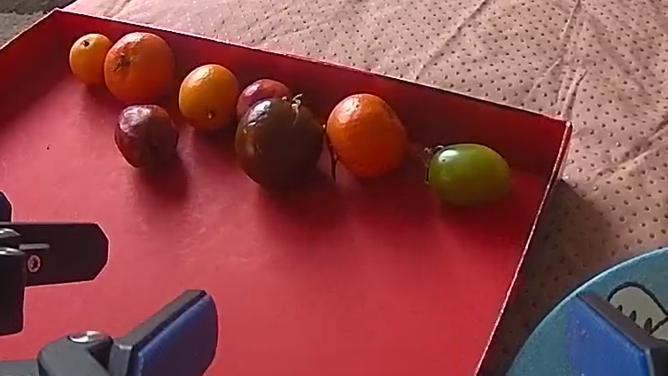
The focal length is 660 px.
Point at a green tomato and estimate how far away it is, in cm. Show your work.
Location: (464, 173)
Edge pixels: (427, 175), (510, 175)
Apparent size = 510 - 427 = 83 px
Actual size ~ 3.6 cm
Depth = focal length * actual size / apparent size = 660 * 3.6 / 83 = 28.6 cm
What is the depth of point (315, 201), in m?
0.298
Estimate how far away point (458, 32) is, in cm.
39.5
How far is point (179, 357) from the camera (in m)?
0.105
